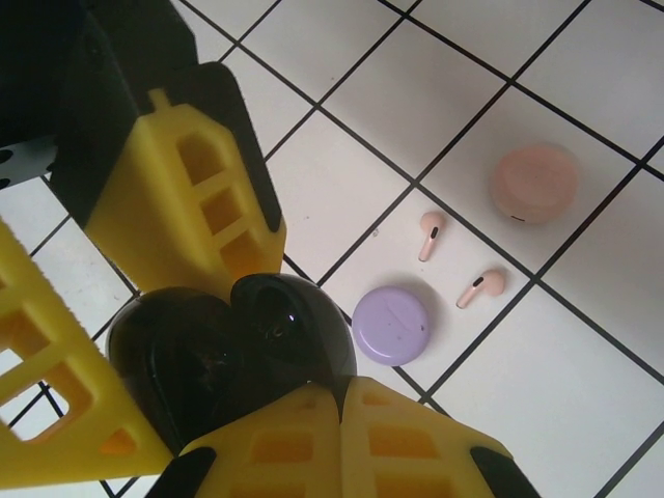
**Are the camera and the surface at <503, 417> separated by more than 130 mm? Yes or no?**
Yes.

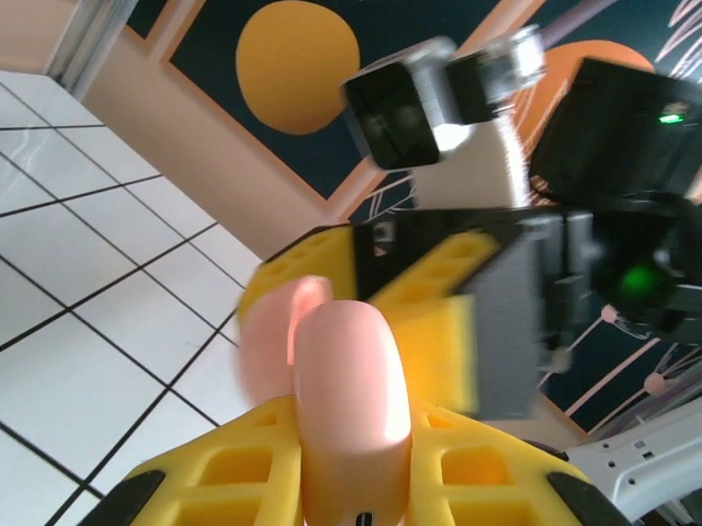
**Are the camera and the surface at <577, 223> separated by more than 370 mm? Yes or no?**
No.

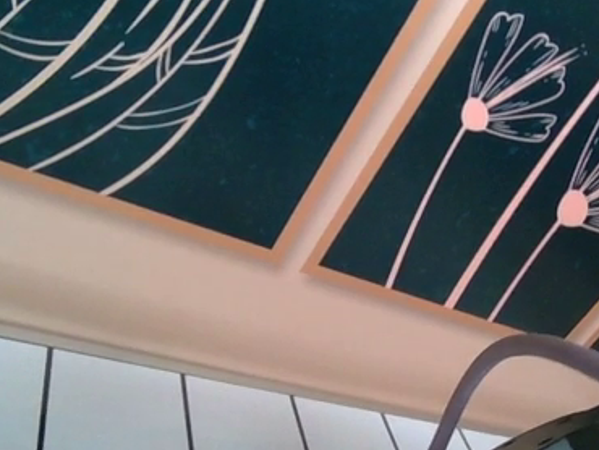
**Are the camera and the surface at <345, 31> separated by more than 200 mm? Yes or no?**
Yes.

